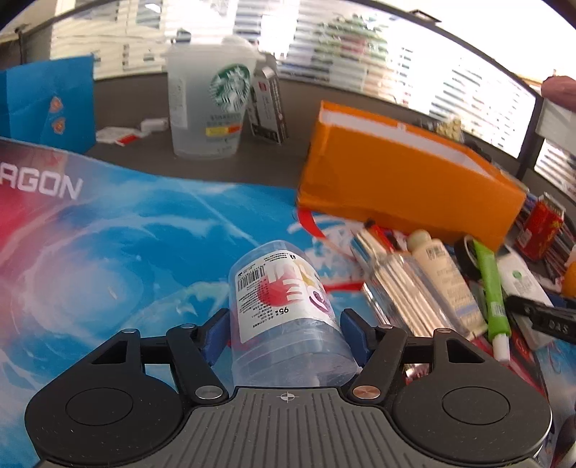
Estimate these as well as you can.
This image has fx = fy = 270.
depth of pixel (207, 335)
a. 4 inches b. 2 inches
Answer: a. 4 inches
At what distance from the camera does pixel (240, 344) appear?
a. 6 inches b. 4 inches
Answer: b. 4 inches
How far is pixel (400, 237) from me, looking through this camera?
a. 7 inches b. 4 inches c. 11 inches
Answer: c. 11 inches
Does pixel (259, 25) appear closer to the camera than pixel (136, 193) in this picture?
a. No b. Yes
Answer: a. No
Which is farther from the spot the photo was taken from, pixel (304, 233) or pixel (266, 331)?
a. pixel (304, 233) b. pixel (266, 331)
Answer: a. pixel (304, 233)
